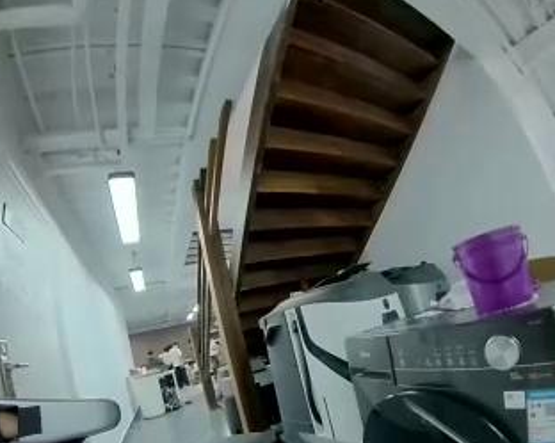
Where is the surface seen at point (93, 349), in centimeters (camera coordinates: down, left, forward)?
(120.1, 194.0, 224.0)

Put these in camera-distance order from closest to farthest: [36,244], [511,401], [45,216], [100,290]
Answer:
1. [511,401]
2. [36,244]
3. [45,216]
4. [100,290]

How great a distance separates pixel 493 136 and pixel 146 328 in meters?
5.775

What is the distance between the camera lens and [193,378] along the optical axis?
4543 millimetres

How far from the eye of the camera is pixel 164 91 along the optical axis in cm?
178.4

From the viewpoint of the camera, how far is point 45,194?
1903 millimetres

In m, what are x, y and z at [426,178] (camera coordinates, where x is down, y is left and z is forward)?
(-0.360, -1.084, 1.899)

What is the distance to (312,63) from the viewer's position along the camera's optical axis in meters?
1.473

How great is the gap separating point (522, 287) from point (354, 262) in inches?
82.38

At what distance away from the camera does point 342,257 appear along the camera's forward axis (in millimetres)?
2517

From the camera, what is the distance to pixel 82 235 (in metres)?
2.811

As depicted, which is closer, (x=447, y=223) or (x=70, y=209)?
(x=447, y=223)

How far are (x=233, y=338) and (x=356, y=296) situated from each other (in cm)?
120.0

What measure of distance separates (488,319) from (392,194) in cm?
189.9

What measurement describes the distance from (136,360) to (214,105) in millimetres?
4828

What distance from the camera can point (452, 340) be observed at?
443 mm

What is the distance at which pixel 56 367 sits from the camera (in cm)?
129.0

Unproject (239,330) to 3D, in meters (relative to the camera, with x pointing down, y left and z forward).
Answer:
(0.817, 0.301, 1.919)

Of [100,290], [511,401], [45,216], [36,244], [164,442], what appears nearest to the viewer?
[511,401]

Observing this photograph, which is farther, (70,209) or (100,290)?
(100,290)

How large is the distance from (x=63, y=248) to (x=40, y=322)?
93.4 centimetres

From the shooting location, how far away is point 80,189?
7.552ft
